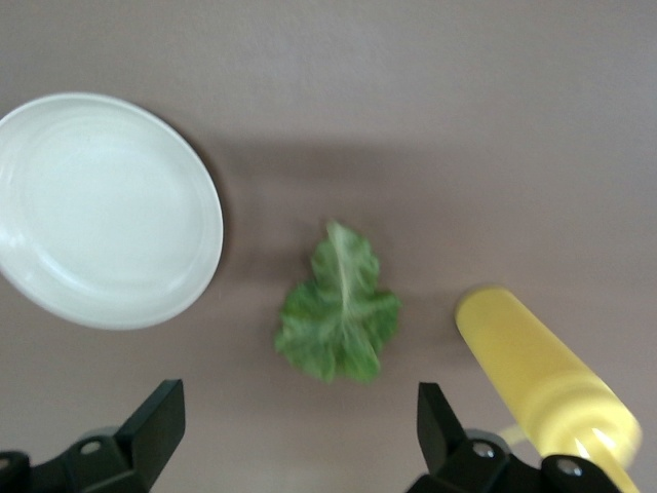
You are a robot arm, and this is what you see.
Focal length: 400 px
Starting at the middle of the photo, does the path to the yellow squeeze bottle at x=565, y=408 head away from or towards the right border?
A) towards
B) away from
A)
Shove the leaf at x=339, y=320 toward the yellow squeeze bottle at x=565, y=408: does it go right or left in this picture?
A) left
B) right
B)
In a top-to-bottom list of what's in the photo, would the leaf at x=339, y=320 be placed after the yellow squeeze bottle at x=565, y=408?
A) no
B) yes
A)
